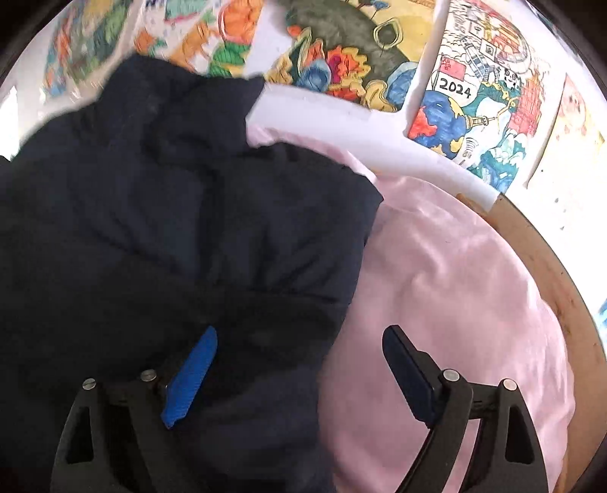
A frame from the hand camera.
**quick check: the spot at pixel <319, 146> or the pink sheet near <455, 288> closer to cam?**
That would be the pink sheet near <455, 288>.

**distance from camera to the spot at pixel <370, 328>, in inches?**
5.3 inches from the camera.

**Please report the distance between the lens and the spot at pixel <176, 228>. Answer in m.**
0.123 meters or so.

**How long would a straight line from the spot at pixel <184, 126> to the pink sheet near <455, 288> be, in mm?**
It comes to 258 millimeters.

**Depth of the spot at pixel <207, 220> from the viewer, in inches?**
Estimated at 5.2 inches.

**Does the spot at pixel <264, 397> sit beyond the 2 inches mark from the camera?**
yes

